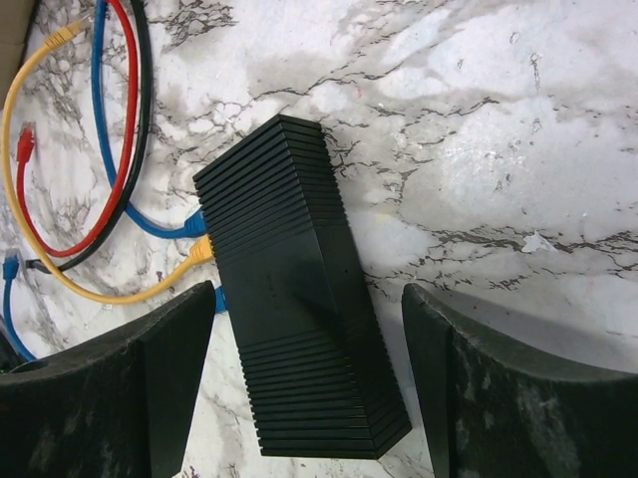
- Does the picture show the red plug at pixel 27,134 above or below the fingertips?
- above
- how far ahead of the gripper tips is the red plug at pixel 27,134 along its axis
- 26cm
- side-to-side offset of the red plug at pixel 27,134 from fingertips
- 30cm to the left
